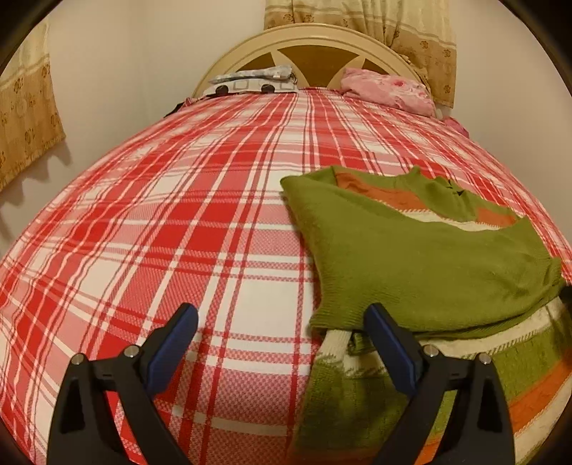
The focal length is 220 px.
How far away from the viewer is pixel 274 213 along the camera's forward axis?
21.0 cm

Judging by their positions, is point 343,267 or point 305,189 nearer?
point 343,267

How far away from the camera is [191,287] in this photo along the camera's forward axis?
15.0 cm

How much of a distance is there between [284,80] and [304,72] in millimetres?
292

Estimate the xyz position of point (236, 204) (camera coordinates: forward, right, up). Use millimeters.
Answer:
(222, -45, 42)

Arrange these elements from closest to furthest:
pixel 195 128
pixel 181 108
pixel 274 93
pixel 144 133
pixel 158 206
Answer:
pixel 158 206, pixel 195 128, pixel 144 133, pixel 274 93, pixel 181 108

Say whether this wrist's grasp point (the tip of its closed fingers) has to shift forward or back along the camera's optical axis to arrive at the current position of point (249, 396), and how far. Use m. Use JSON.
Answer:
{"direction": "back", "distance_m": 0.032}

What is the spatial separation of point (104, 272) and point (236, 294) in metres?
0.137

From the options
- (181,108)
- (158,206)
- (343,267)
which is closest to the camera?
(343,267)

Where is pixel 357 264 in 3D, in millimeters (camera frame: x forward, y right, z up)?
(129, 48, -12)

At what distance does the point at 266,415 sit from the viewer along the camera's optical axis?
0.296 feet

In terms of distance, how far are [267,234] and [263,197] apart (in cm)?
5.8

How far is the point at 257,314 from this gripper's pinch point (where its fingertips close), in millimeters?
18

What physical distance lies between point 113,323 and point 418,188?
350mm

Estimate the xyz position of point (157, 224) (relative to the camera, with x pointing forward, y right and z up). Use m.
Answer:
(0.204, -0.128, 0.021)

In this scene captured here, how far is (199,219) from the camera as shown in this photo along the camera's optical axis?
20.6cm

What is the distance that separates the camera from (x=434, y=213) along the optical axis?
202 mm

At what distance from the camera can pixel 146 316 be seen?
130mm

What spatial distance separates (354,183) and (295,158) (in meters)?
0.110

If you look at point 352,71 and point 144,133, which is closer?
point 144,133

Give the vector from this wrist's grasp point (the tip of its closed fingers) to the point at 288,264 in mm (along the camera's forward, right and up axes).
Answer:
(36, 7, 19)

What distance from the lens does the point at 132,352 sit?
2.54 inches

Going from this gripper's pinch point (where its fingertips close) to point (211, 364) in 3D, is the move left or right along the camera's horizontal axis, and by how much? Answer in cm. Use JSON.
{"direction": "left", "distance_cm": 4.0}

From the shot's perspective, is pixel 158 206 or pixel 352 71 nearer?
pixel 158 206

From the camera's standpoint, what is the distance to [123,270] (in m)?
0.160

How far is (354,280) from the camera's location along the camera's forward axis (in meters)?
0.121

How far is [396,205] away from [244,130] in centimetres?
34.7
